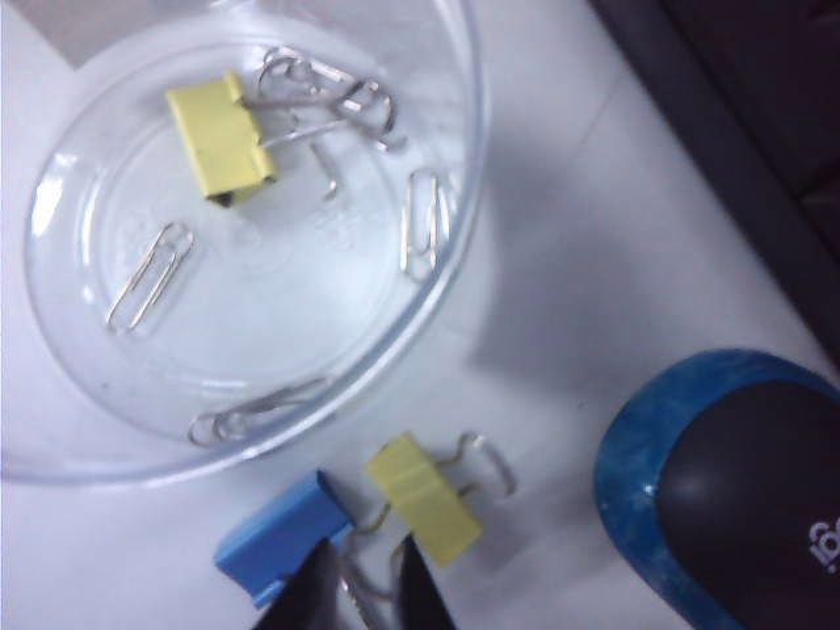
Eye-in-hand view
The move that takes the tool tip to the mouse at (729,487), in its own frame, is 0.06 m right, 0.00 m up and 0.01 m forward.
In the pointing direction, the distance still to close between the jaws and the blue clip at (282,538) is 0.02 m.
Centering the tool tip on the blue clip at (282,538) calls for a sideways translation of 0.02 m left.
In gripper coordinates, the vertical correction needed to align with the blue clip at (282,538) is 0.02 m down.
